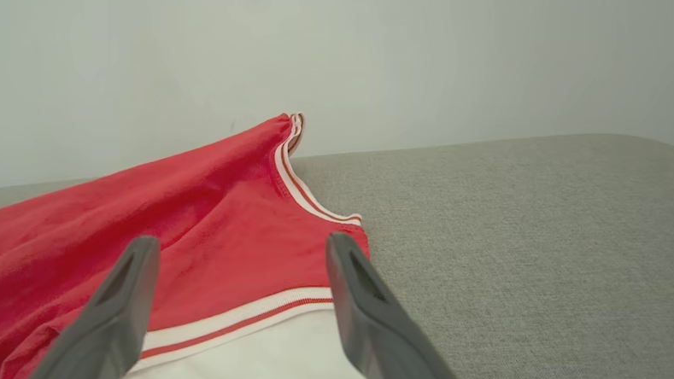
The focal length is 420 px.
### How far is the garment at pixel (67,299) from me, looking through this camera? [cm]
Approximately 21.8 cm.

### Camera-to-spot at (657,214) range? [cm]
Approximately 33.3 cm.

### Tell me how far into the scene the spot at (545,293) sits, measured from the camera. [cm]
Approximately 25.3 cm.

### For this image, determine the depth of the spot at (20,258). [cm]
Approximately 22.2 cm.

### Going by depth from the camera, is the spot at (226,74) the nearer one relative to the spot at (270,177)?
No.

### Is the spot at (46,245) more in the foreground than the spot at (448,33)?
Yes.

